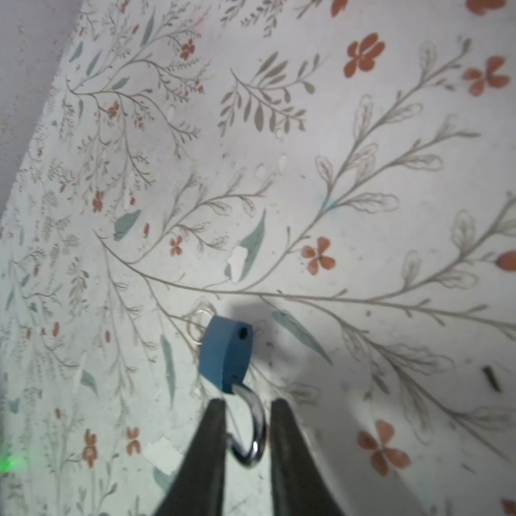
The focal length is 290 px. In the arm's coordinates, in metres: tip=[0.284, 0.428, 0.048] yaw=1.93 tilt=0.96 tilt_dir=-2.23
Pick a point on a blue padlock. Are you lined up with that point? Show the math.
Blue padlock: pixel (224, 357)
Going straight down, the gripper lands at: (256, 412)
Gap right in the image ≈ -0.009 m
Gap up in the image ≈ 0.017 m
Image right, in the arm's axes = (cos(yaw), sin(yaw)) = (cos(1.93), sin(1.93)) = (-0.352, 0.936)
Image up, in the arm's axes = (-sin(yaw), cos(yaw)) = (-0.936, -0.352)
Move = gap right * image right + gap up * image up = -0.009 * (-0.352, 0.936) + 0.017 * (-0.936, -0.352) = (-0.013, -0.014) m
Target = tip + move = (0.284, 0.428) + (-0.013, -0.014) = (0.271, 0.414) m
Length of the move = sqrt((-0.013)^2 + (-0.014)^2) = 0.019 m
Lined up (within 0.02 m)? 0.019 < 0.02, so yes
